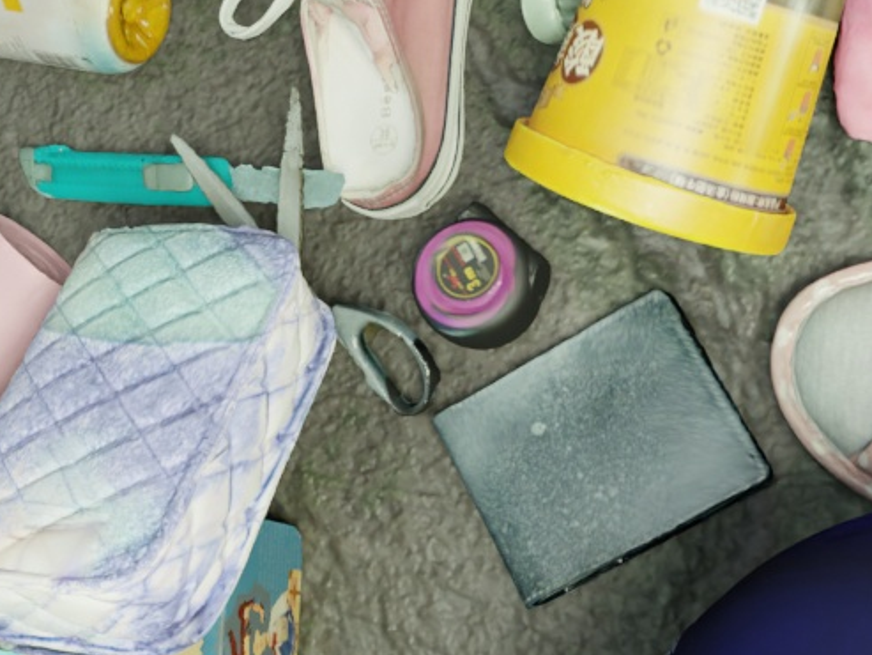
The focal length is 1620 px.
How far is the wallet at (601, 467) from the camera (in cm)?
69.8
